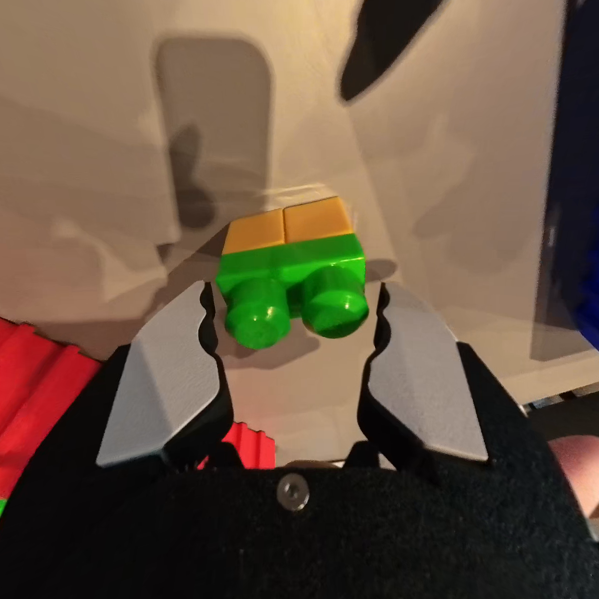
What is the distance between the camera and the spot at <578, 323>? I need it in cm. I'd estimate 23.1 centimeters.
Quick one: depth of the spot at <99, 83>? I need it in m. About 0.117 meters.
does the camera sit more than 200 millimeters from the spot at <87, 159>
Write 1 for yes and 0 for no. 0
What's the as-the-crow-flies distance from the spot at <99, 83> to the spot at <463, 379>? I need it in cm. My estimate is 17.8 centimeters.
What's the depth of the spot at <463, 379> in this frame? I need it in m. Close to 0.076 meters.
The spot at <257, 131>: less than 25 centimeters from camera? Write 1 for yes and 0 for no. 1
